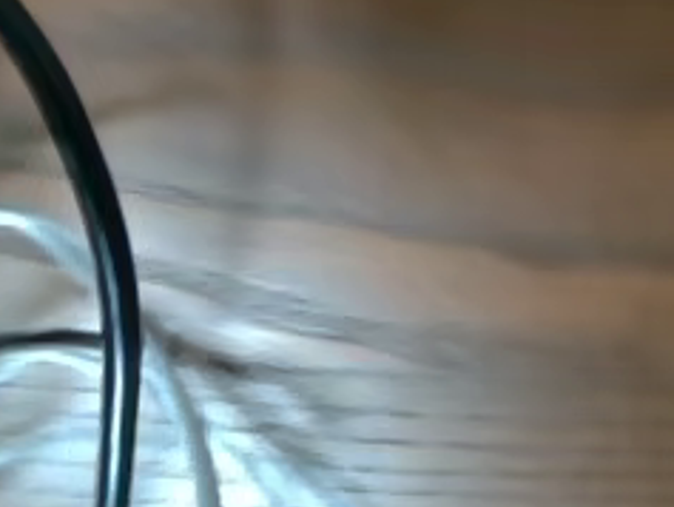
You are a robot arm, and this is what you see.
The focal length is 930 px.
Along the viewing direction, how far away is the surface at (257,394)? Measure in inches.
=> 7 in
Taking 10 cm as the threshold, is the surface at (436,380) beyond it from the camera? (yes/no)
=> yes
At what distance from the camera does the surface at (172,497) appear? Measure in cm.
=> 17 cm
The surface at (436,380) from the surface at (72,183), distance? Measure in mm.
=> 71 mm
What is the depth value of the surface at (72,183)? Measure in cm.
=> 15 cm
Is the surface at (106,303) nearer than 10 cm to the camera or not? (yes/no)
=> no
